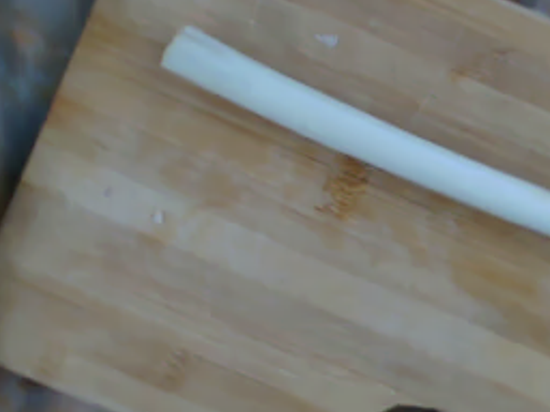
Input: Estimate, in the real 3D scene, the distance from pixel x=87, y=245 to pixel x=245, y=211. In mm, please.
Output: 72
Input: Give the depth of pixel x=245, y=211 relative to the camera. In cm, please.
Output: 43.2
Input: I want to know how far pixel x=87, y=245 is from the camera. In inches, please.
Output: 17.1
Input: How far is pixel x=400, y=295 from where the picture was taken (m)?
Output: 0.434
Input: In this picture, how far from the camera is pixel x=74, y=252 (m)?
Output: 0.435
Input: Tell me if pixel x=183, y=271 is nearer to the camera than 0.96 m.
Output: yes
